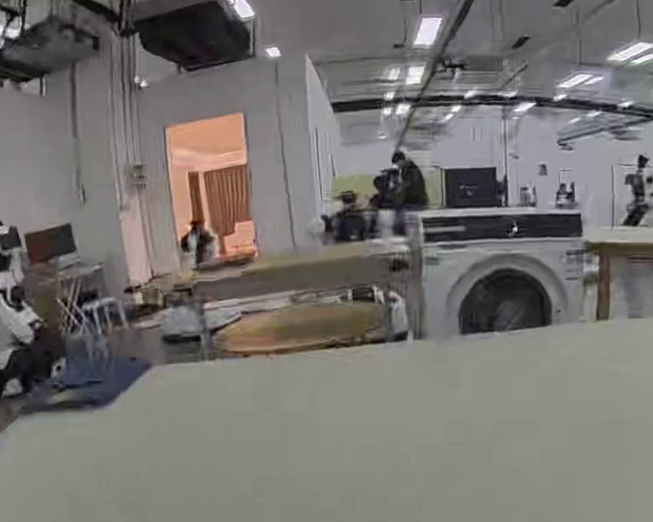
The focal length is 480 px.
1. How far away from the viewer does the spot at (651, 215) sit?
Somewhere near 580.7 centimetres.
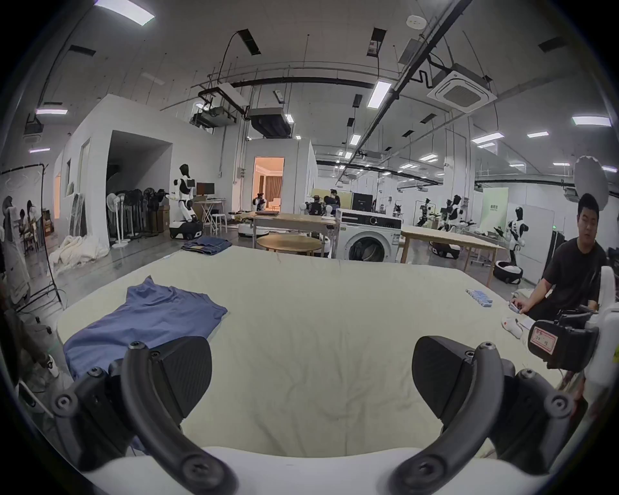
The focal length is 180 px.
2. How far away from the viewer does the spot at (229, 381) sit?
Somewhere near 28.4 centimetres.
